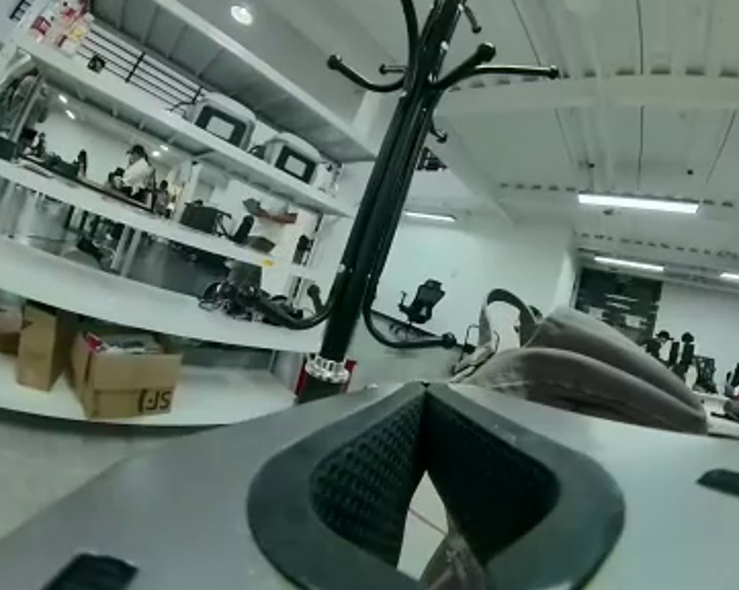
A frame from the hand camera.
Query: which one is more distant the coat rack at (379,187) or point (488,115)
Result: Point (488,115)
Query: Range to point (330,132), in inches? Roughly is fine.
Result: 66 inches
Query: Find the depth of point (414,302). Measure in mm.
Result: 4978 millimetres
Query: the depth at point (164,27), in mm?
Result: 965 millimetres
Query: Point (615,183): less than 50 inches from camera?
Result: No
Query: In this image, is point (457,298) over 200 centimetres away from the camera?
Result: Yes
